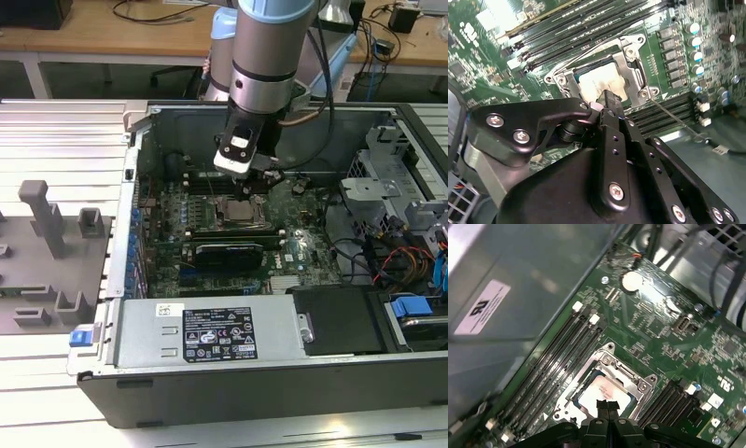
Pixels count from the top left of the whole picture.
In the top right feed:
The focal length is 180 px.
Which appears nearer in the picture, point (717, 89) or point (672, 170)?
point (672, 170)

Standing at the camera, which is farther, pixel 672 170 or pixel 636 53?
pixel 636 53

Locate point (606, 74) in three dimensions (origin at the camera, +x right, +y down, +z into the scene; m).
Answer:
(0.010, -0.034, 0.176)

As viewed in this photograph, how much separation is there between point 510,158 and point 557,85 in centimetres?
12.6

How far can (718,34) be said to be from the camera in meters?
0.169

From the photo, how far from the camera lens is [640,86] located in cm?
19.0

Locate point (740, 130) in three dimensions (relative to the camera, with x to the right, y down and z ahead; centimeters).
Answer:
(15.2, 2.1, 19.1)

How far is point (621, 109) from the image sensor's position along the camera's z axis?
0.145 m

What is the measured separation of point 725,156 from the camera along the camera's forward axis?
18.0 centimetres

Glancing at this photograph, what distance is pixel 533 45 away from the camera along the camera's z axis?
16.5 cm

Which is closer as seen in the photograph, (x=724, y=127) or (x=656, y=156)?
(x=656, y=156)

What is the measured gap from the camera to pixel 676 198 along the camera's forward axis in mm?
72

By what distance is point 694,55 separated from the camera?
170 millimetres

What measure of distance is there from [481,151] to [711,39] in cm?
20.0

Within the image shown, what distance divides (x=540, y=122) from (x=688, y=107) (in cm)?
17.6

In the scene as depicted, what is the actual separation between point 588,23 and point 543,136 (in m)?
0.110

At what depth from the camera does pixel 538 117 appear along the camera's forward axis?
0.083m
